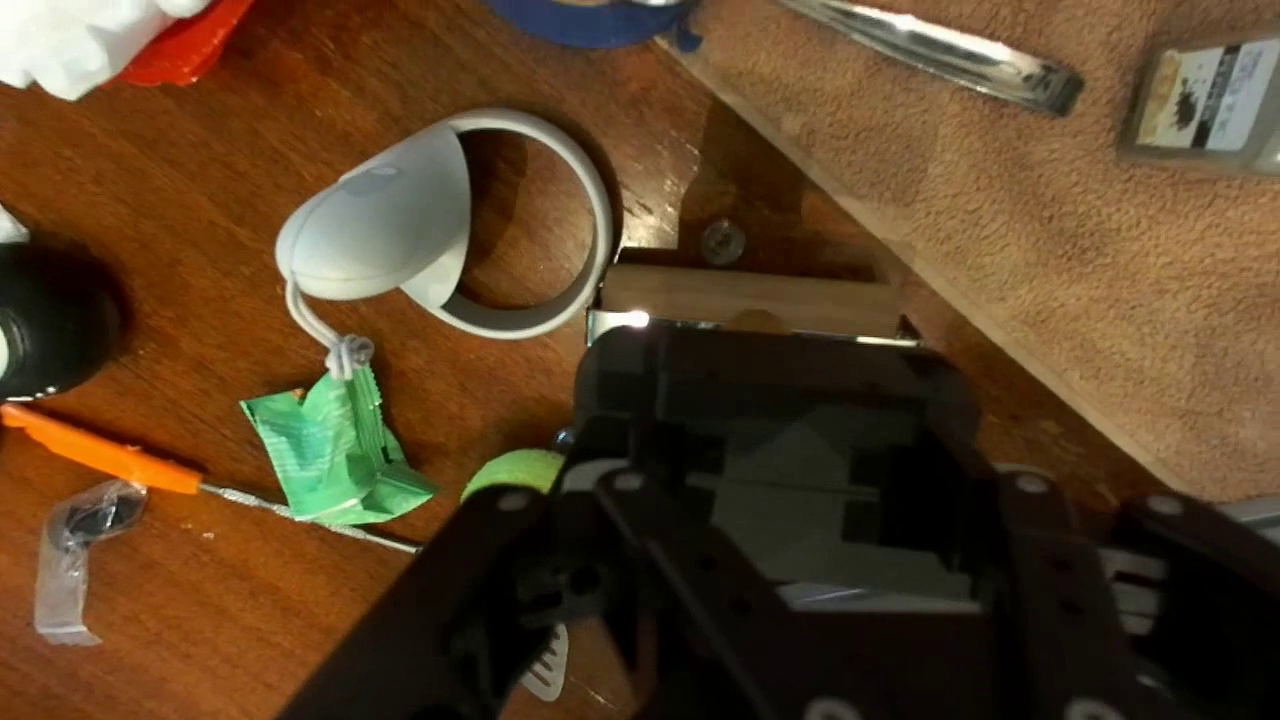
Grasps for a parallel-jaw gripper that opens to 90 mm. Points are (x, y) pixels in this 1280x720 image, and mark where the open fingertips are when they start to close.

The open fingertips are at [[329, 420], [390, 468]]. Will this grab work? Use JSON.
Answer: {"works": false, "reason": "too_narrow"}

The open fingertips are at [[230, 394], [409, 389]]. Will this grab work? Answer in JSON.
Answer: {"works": true}

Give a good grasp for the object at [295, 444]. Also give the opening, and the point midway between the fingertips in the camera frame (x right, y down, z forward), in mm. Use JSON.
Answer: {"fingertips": [[281, 380], [435, 505]], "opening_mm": 90, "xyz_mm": [-132, 38, 340]}

